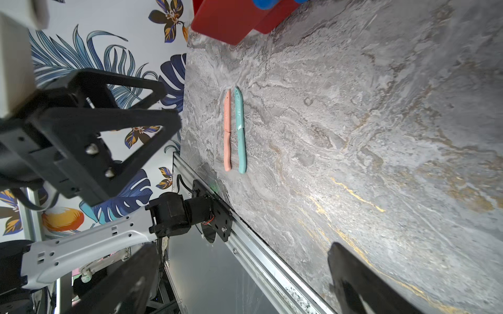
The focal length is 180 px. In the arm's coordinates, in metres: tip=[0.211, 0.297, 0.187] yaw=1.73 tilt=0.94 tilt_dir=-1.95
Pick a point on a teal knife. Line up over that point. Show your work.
Teal knife: pixel (238, 97)
Where the gripper would land: (358, 195)
Error right in the picture ≈ -0.220 m
Error up in the picture ≈ 0.151 m
Picture right, in the arm's axes = (cos(yaw), sin(yaw)) = (cos(1.73), sin(1.73)) = (-0.159, 0.987)
Picture up, in the arm's axes = (-sin(yaw), cos(yaw)) = (-0.987, -0.159)
Move = error right * picture right + error up * picture up = -0.220 * (-0.159, 0.987) + 0.151 * (-0.987, -0.159) = (-0.114, -0.241) m
Goal = tip + move = (0.211, 0.297) + (-0.114, -0.241) = (0.097, 0.056) m
Length of the move = sqrt((-0.114)^2 + (-0.241)^2) = 0.267 m
Lined up before the move (within 0.02 m)? 0.267 >= 0.02, so no
